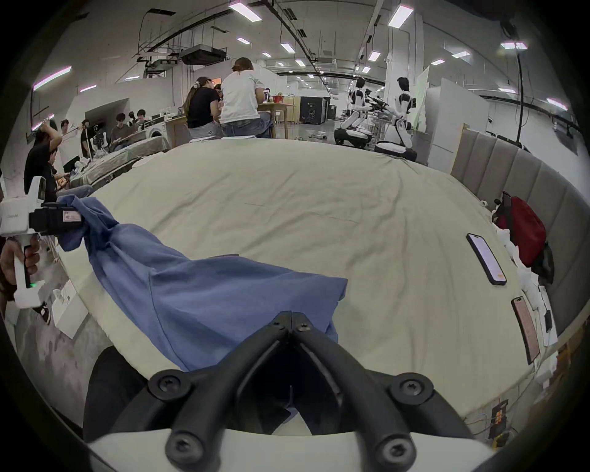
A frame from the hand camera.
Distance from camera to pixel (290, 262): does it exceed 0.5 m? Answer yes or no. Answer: No.
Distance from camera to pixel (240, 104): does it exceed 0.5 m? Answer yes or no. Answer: Yes.
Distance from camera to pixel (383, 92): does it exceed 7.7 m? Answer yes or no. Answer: No.
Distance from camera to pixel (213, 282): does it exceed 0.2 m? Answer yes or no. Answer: No.
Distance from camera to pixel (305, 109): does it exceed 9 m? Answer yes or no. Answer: No.
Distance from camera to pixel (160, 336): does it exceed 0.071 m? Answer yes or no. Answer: Yes.
